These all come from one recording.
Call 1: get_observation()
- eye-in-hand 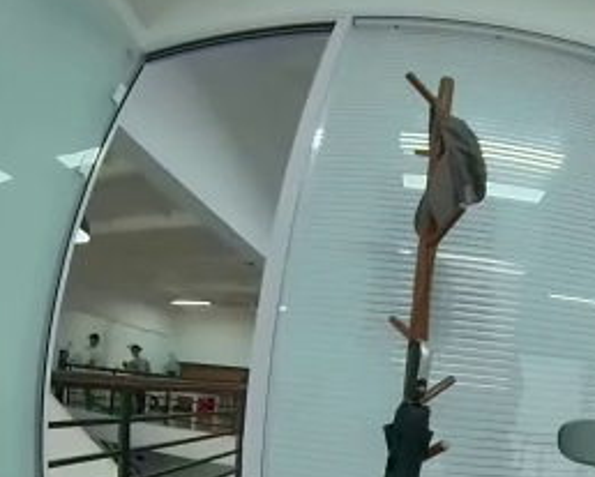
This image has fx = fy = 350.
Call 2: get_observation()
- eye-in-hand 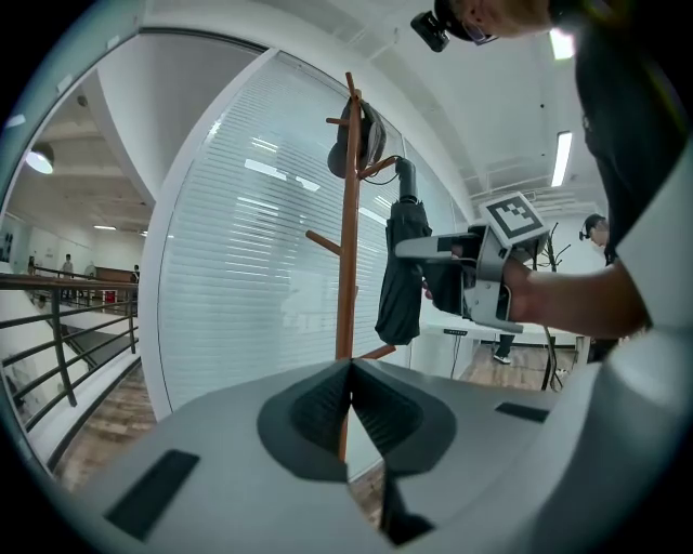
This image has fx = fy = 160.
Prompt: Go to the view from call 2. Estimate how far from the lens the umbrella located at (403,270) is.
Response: Approx. 22.2 cm

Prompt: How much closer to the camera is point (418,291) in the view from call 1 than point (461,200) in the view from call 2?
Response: 156.4 cm

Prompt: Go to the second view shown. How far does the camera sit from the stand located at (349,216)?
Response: Approx. 30.7 cm

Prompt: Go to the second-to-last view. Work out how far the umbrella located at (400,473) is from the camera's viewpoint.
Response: Approx. 40.6 cm

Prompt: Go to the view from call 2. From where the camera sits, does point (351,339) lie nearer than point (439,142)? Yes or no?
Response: Yes

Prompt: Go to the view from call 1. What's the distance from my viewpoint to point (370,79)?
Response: Approx. 118.2 cm

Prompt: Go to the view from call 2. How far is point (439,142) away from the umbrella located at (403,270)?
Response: Approx. 292.3 cm

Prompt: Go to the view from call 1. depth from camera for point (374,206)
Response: Approx. 96.4 cm

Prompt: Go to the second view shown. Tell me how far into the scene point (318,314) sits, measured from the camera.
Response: Approx. 54.6 cm

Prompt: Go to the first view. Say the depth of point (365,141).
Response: Approx. 106.8 cm

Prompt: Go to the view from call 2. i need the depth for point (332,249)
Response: Approx. 31.5 cm

